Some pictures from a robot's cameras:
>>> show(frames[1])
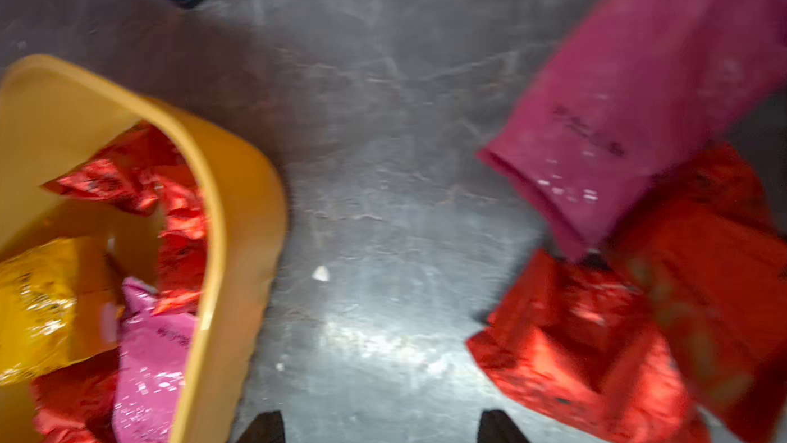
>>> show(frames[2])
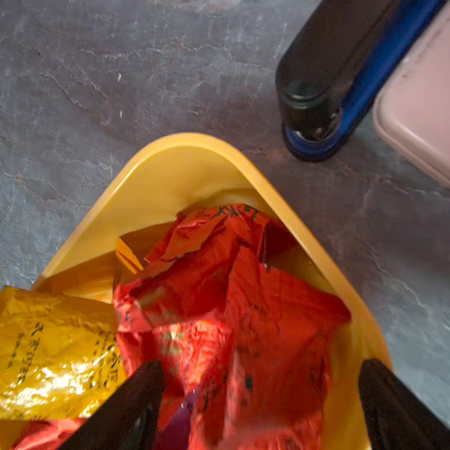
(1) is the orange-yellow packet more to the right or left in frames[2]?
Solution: left
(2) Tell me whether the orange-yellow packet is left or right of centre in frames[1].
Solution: left
